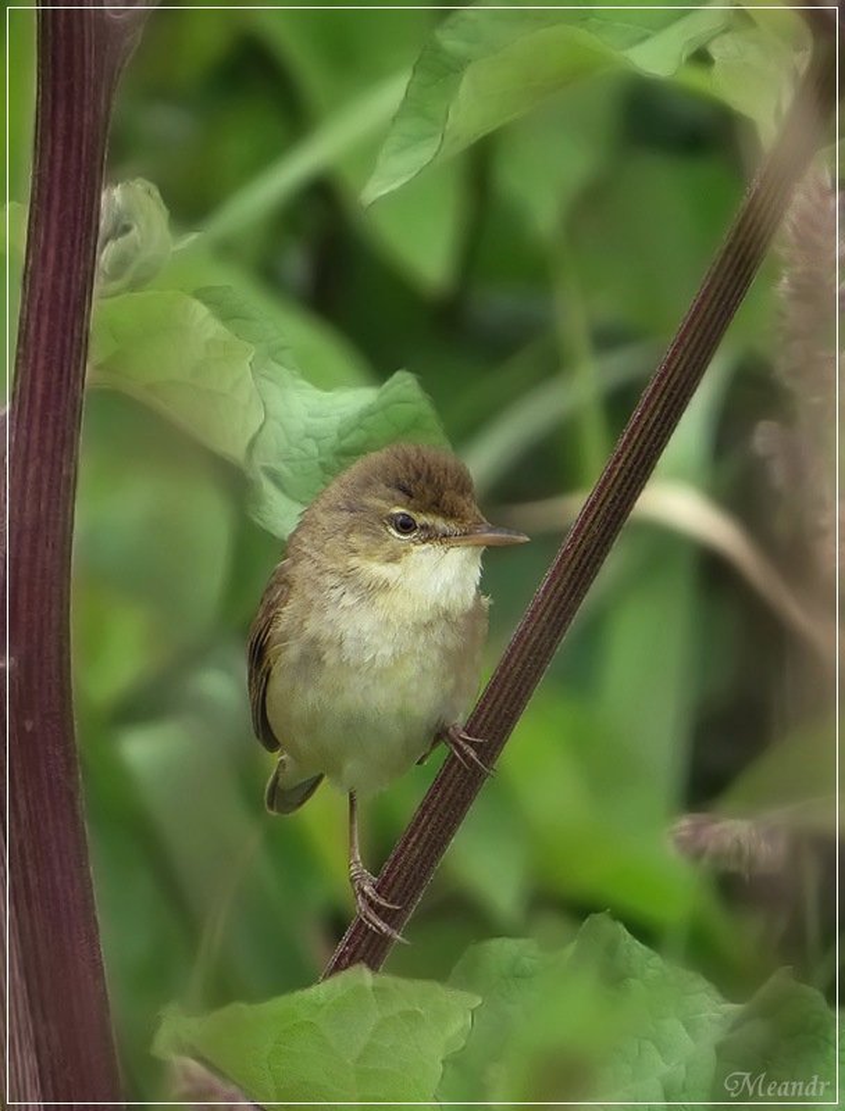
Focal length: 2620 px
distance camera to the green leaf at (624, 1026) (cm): 58.1
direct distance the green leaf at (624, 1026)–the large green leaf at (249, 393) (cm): 16.3
